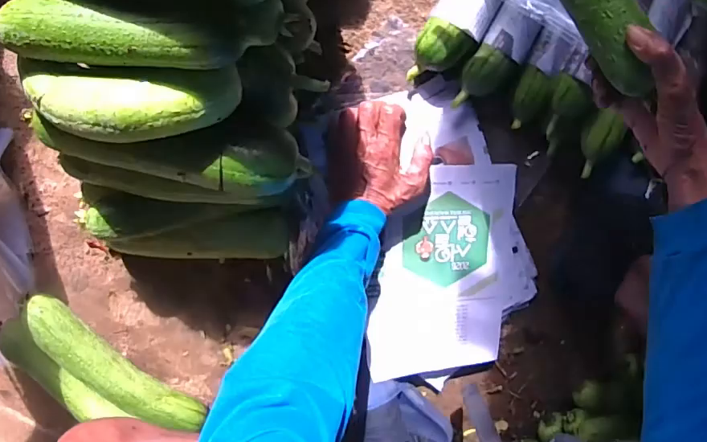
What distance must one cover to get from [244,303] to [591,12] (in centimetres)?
52.6

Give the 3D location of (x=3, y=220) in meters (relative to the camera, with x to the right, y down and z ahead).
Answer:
(-0.496, 0.007, 0.570)

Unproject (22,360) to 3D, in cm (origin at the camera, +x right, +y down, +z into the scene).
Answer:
(-48.3, 20.9, 58.1)

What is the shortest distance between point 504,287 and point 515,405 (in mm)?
230

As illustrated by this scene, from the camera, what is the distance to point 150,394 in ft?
2.00

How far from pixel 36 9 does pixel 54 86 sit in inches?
2.62

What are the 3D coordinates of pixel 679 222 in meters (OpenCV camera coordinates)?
(0.259, 0.005, 0.331)

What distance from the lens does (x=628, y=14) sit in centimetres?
30.2

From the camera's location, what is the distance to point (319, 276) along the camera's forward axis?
18.22 inches

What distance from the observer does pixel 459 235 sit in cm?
61.9

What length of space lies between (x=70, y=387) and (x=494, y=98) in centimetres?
70.0

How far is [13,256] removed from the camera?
23.35 inches

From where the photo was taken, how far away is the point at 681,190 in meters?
0.33

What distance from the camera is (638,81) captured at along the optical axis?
31.6cm

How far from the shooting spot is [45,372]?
0.57 meters

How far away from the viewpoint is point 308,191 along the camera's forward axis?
0.60 metres
